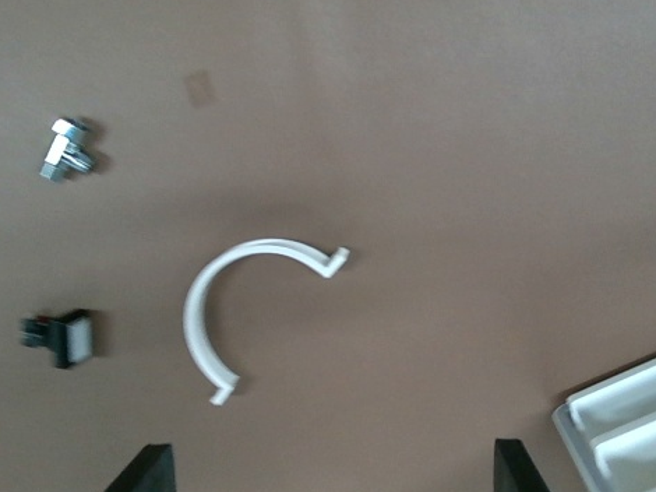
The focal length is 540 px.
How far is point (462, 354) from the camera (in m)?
0.53
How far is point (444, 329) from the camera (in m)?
0.53
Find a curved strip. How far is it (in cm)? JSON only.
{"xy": [198, 310], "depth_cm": 51.8}
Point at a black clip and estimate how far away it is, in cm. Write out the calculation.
Position in the image: (66, 333)
Endpoints: (26, 346), (92, 335)
Span in the image = sqrt((92 - 26)**2 + (346 - 335)**2) = 67 px
Actual span ~ 6.5 cm
Distance = focal length * actual span / span in the image = 540 * 6.5 / 67 = 52.4 cm
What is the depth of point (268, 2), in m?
0.46
